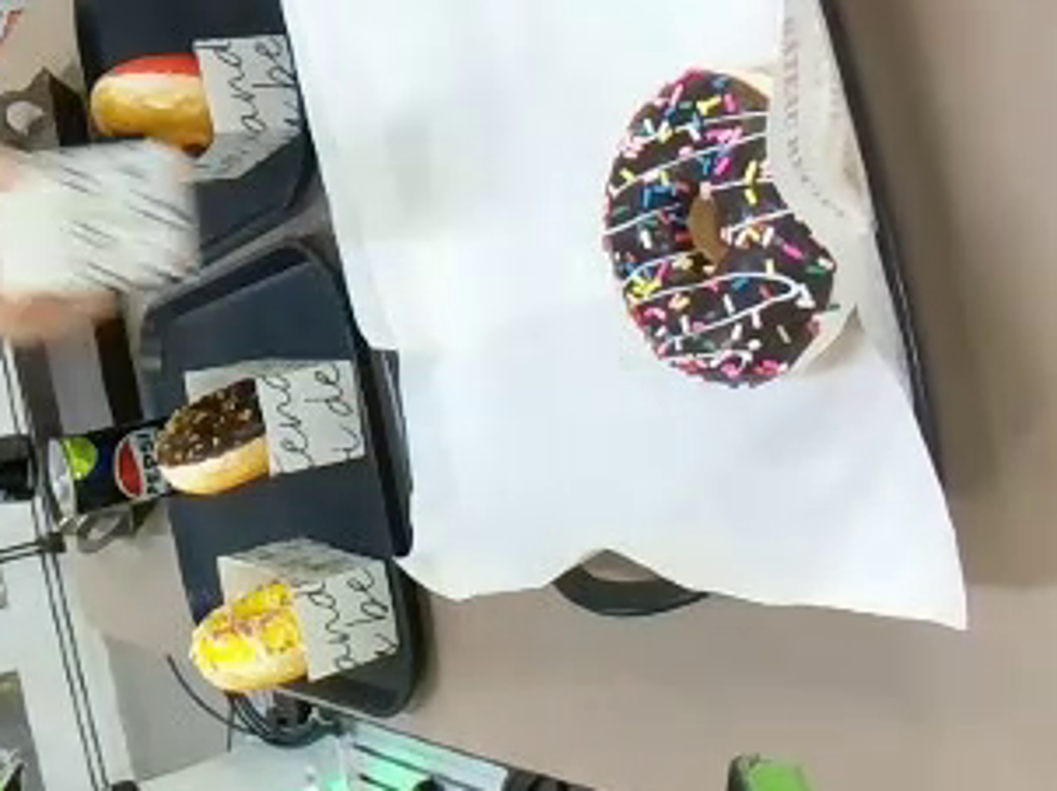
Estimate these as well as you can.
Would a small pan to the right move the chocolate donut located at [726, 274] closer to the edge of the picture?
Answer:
no
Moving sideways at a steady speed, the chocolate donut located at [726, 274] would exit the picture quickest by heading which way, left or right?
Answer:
right
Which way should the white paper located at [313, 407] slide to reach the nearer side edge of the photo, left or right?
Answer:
left
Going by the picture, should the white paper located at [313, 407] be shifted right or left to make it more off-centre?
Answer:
left
